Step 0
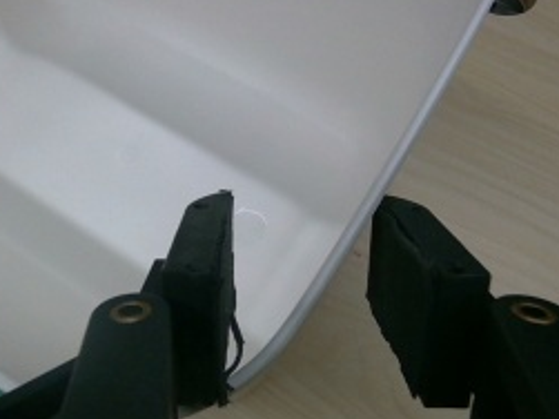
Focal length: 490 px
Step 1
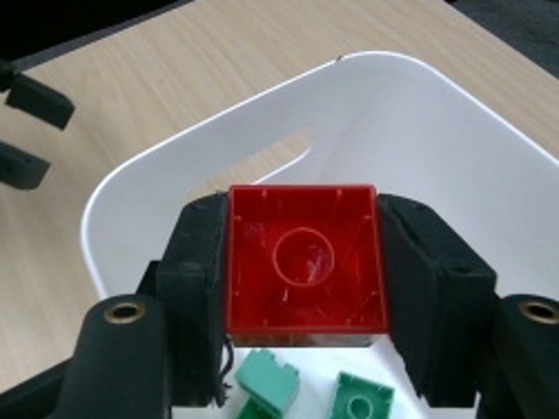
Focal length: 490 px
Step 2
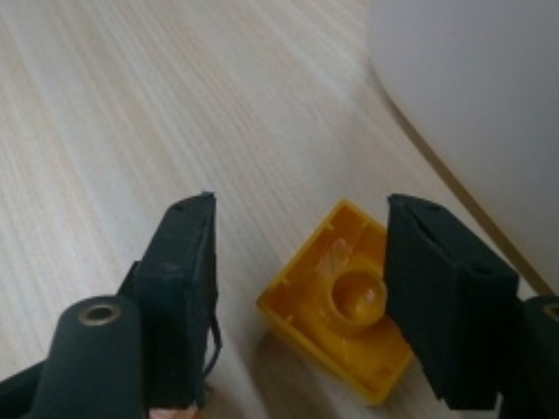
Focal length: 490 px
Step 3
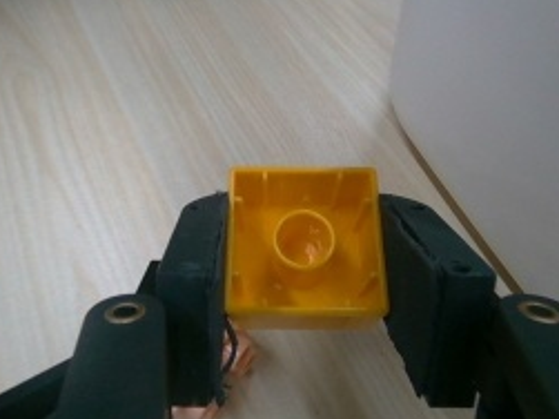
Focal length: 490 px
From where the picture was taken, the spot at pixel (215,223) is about 8.8 centimeters away.
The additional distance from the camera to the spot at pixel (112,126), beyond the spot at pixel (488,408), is 12.6 centimeters.
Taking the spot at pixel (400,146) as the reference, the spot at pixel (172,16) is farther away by 3.5 centimeters.
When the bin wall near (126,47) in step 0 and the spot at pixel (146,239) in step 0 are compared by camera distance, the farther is the bin wall near (126,47) in step 0.
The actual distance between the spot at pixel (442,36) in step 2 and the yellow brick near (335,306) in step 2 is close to 6.0 centimeters.
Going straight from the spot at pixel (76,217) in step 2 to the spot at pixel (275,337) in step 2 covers 6.8 centimeters.
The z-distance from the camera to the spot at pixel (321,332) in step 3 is 16.0 centimeters.
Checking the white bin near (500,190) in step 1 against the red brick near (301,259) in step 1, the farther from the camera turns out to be the white bin.
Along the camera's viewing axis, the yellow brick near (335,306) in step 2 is 9.9 centimeters out.
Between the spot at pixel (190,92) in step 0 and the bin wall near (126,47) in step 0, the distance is 5.0 centimeters.
